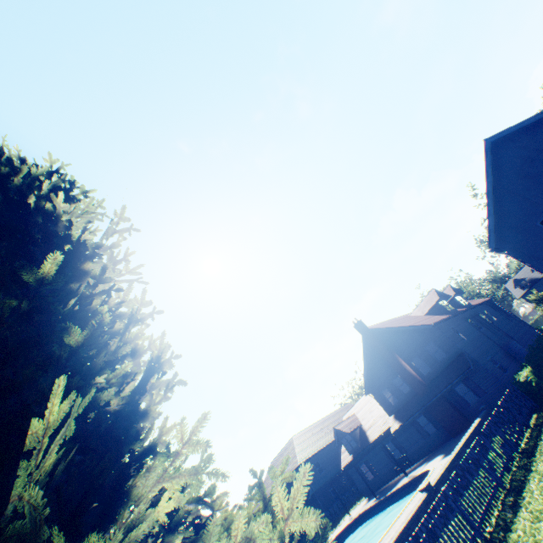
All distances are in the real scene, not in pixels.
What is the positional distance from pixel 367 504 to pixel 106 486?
107 ft

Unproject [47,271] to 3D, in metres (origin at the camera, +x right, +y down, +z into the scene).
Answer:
(-2.28, 0.00, 2.77)

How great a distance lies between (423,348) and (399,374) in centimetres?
350

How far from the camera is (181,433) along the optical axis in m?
2.83

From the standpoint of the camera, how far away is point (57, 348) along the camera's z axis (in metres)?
2.77

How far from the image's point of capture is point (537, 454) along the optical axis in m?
9.30

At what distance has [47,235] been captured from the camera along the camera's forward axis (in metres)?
4.04

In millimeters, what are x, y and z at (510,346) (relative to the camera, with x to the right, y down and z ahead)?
(22226, 6988, 25266)

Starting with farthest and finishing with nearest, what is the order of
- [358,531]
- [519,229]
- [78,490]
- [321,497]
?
[321,497]
[358,531]
[519,229]
[78,490]

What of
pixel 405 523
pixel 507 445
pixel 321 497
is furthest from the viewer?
pixel 321 497

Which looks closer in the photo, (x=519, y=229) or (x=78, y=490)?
(x=78, y=490)

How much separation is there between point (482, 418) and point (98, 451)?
2103 cm

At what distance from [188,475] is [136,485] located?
0.48m

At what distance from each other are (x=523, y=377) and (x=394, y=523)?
10.3 metres

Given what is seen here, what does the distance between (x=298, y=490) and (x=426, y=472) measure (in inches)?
972

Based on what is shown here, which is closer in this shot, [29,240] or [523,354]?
[29,240]

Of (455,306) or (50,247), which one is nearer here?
(50,247)

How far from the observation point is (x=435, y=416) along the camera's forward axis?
23.4 meters

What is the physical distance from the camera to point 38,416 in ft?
6.85

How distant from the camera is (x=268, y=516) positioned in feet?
6.75

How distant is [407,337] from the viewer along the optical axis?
1005 inches

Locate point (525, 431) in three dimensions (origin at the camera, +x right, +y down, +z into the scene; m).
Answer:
(10.96, 6.90, 11.71)

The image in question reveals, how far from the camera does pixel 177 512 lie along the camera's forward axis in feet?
9.52
